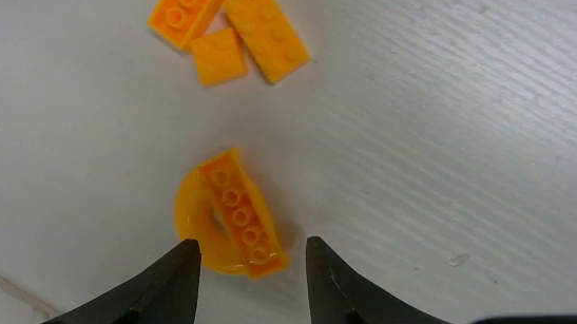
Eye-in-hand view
- is the gripper left of the square orange brick located at (216, 52)? Reply YES or NO.
- NO
- Does moving the gripper forward 1 in result in the fingertips passing the square orange brick located at (216, 52)? Reply YES or NO.
- NO
